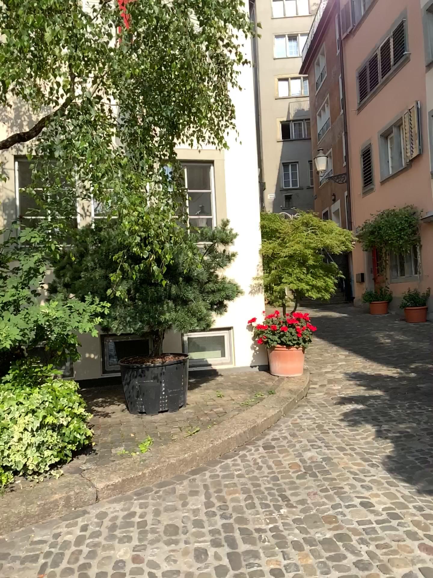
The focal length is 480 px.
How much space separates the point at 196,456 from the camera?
3770 mm

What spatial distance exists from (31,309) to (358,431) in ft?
9.76

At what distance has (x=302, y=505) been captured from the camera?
9.68ft

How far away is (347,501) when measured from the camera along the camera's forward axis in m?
2.97

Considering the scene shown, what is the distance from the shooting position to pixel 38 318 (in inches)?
145

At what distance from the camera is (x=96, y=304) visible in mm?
4180

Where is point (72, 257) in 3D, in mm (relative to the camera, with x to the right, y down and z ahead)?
(-1334, -275, 4426)

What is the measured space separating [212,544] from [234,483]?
78cm

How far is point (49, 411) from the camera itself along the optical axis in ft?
11.4

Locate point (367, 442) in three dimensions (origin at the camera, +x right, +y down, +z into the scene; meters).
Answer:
(1.26, 1.30, 4.03)

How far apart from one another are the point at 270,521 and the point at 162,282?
7.83 ft

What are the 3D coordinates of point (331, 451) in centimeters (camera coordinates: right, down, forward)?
(91, 131, 383)

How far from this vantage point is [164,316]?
4551 millimetres

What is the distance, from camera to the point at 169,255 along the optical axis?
3832mm

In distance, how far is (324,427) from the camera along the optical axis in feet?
14.6
